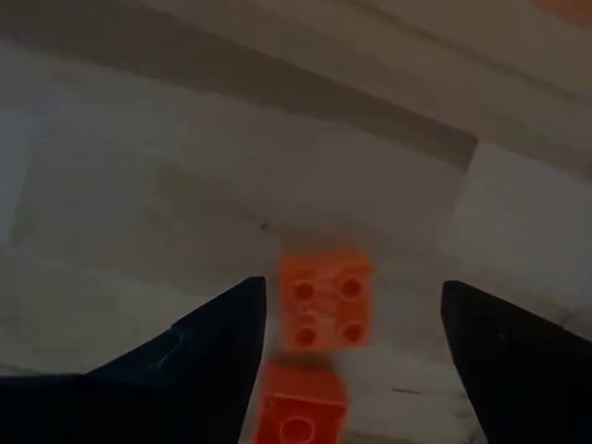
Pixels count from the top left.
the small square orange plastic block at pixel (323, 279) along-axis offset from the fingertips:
2.8 centimetres
